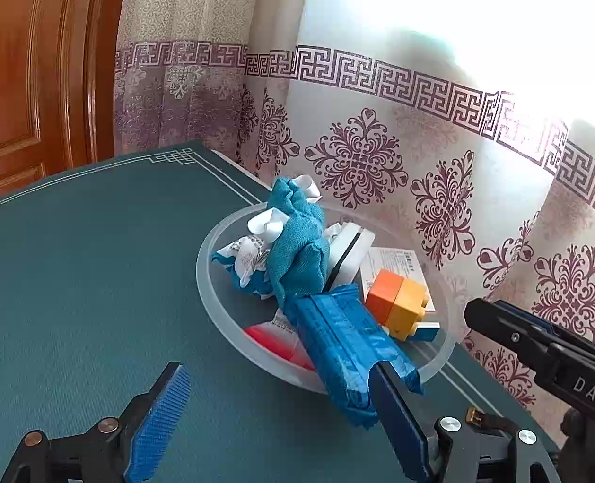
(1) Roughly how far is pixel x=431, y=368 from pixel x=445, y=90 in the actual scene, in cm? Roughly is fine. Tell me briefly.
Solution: Estimated: 30 cm.
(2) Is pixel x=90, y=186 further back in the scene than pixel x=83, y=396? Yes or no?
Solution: yes
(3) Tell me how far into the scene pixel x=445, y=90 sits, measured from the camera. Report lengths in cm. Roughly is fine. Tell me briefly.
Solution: Looks like 28 cm.
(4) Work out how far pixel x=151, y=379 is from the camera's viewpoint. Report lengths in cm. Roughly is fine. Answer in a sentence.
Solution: The camera is 16 cm from pixel x=151, y=379.
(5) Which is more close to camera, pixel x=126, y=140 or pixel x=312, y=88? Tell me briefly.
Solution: Looks like pixel x=312, y=88.
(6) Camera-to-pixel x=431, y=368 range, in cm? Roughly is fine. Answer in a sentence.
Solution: The camera is 17 cm from pixel x=431, y=368.
